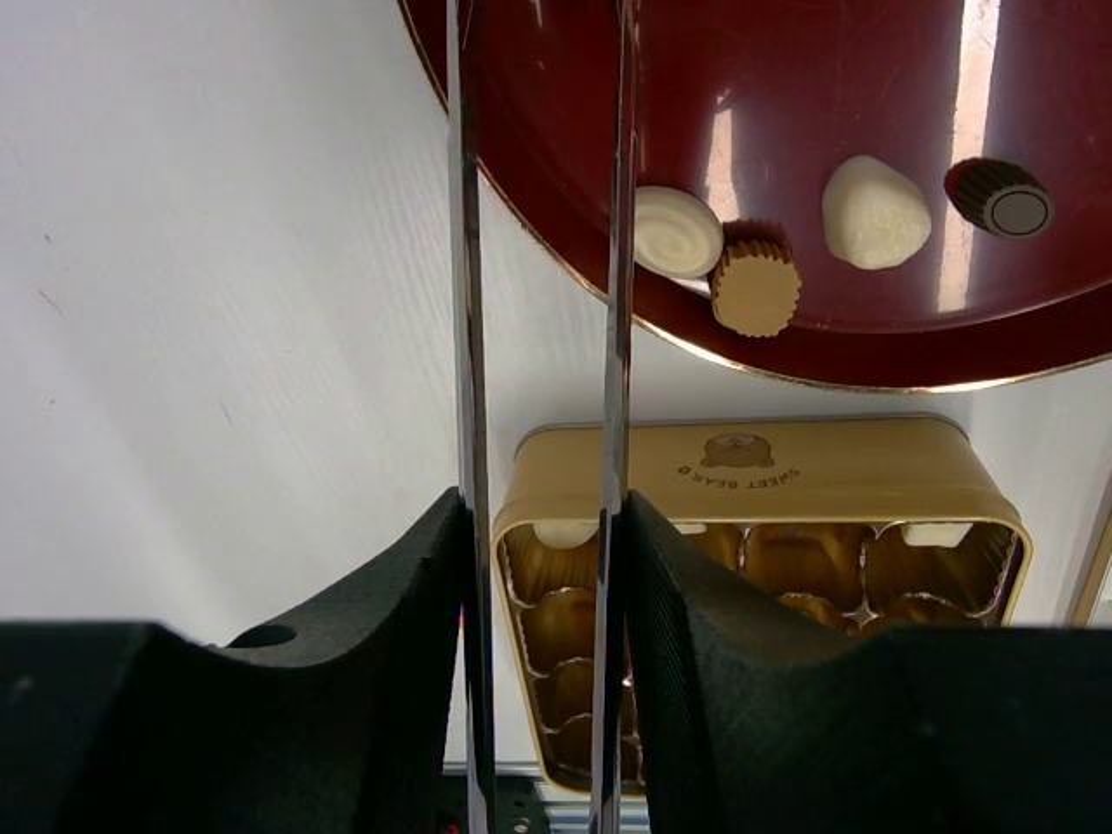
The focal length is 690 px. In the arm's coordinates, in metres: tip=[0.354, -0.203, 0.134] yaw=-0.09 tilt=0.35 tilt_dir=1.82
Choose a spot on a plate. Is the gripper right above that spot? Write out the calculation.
Plate: at (761, 94)
Spot straight below the gripper: (584, 303)
Gap right in the picture ≈ 0.053 m
Gap up in the picture ≈ 0.072 m
Picture right, in the arm's axes = (cos(yaw), sin(yaw)) = (cos(-0.09), sin(-0.09)) = (0.996, -0.090)
Picture up, in the arm's axes = (-sin(yaw), cos(yaw)) = (0.090, 0.996)
Move = gap right * picture right + gap up * picture up = 0.053 * (0.996, -0.090) + 0.072 * (0.090, 0.996) = (0.059, 0.067) m
Goal = tip + move = (0.354, -0.203) + (0.059, 0.067) = (0.413, -0.136) m
Length of the move = sqrt(0.059^2 + 0.067^2) = 0.089 m
Lined up (within 0.02 m)? 0.089 >= 0.02, so no
